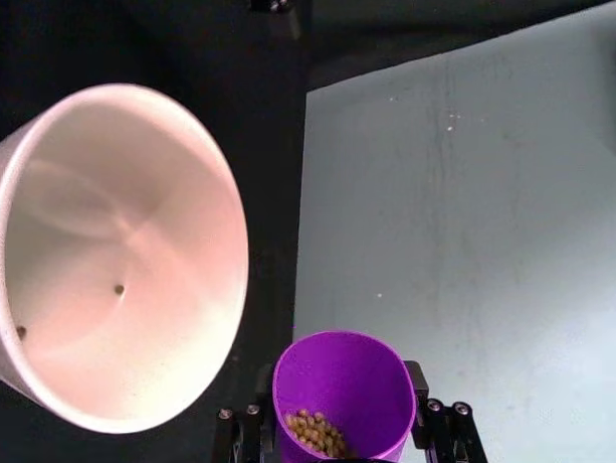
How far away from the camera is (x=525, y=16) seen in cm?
67.5

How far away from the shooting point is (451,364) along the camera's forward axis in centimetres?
65.5

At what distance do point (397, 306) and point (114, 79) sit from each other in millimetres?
588

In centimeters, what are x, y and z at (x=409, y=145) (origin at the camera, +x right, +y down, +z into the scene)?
(20.1, -17.0, 78.2)

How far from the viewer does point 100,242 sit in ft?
0.678

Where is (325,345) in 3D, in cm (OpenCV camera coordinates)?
(0.7, 4.6, 15.9)

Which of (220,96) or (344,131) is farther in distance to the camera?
(344,131)

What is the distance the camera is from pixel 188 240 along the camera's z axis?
0.221 meters

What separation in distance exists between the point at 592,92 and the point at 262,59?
1.984 feet

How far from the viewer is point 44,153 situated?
16.8 cm

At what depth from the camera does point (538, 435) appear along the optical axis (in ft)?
1.923

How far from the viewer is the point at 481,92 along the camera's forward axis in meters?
0.755

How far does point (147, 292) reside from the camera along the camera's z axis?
21.8 centimetres

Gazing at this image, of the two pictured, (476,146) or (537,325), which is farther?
(476,146)

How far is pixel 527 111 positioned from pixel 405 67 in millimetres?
259

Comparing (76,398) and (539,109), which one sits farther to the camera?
(539,109)

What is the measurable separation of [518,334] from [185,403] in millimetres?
612
